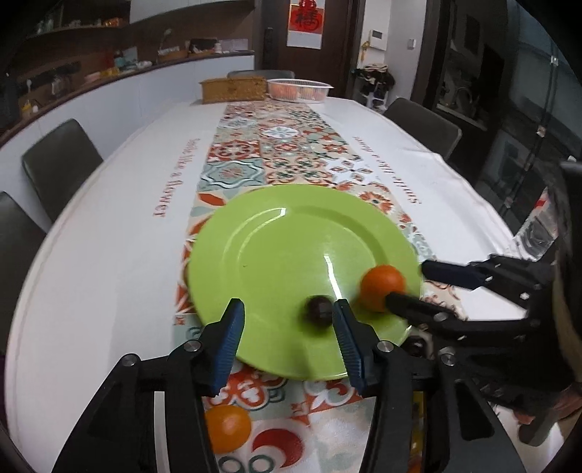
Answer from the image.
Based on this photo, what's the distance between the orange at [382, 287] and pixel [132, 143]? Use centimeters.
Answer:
66.0 cm
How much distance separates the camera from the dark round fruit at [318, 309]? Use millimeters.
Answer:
161 mm
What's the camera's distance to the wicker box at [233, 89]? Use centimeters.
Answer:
69.4 cm
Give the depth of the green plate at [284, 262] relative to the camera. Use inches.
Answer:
8.4 in
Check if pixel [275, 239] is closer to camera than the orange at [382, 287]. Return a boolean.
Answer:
False
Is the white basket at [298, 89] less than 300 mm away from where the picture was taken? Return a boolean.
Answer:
False
